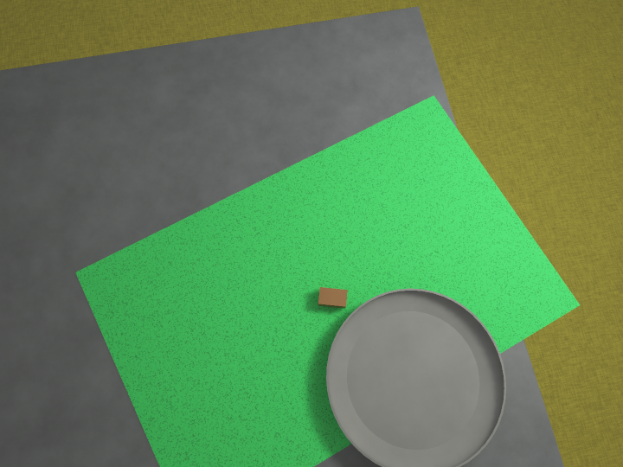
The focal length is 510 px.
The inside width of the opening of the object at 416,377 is 0.25 m.
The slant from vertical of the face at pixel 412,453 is 74 deg.
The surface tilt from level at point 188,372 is 0 deg.
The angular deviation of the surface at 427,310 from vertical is 74 deg.
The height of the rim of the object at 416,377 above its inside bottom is 0.02 m.
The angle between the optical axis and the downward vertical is 17 deg.
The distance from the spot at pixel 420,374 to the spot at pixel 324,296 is 0.18 m.
